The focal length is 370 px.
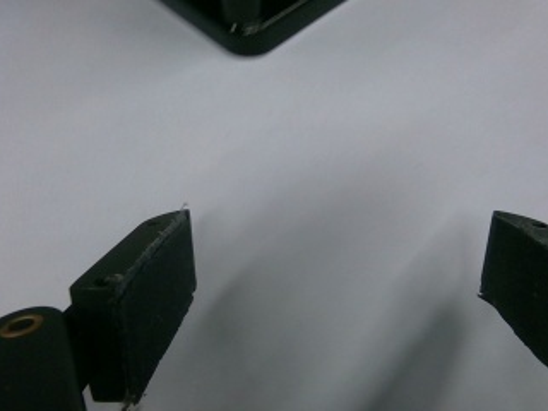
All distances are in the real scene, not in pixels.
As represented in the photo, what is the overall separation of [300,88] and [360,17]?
5.3cm

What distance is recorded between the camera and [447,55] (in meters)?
0.159

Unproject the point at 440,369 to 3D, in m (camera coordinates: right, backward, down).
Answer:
(0.049, -0.104, 0.048)

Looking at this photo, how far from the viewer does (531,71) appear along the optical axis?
0.498 feet

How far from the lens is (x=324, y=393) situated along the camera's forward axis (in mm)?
105

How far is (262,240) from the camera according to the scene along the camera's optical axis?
128 mm

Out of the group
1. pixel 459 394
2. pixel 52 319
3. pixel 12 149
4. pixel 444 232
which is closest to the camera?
pixel 52 319

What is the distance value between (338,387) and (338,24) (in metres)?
0.154

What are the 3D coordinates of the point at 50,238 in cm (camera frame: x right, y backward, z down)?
(-7.7, -13.5, 1.2)

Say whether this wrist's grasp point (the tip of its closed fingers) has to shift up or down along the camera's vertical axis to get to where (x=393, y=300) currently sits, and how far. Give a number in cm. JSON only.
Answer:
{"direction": "down", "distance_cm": 2.3}

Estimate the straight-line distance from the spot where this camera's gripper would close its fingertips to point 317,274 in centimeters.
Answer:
1.8

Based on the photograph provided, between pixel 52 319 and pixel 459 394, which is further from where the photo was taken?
pixel 459 394

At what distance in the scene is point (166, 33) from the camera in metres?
0.178

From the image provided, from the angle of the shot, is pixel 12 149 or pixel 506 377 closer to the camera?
pixel 506 377

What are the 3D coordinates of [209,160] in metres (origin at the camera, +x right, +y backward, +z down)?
(-0.024, -0.144, -0.017)

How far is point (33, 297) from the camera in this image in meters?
0.127

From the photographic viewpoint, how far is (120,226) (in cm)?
13.5

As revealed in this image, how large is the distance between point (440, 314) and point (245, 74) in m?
0.122

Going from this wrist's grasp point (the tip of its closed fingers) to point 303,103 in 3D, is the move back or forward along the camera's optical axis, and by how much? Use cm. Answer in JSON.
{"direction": "forward", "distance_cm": 4.1}

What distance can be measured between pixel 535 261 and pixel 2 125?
7.49 inches

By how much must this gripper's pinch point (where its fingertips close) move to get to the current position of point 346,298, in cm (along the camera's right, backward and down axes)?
(0.3, -0.4, 2.2)

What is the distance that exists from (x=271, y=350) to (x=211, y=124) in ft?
0.293

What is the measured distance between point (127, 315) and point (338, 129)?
0.347ft

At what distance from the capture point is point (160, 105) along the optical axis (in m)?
0.158

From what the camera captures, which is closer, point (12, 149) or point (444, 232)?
point (444, 232)

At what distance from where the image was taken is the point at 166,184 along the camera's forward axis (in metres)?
0.141

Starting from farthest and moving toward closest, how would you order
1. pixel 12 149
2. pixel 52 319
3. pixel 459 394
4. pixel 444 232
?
pixel 12 149, pixel 444 232, pixel 459 394, pixel 52 319
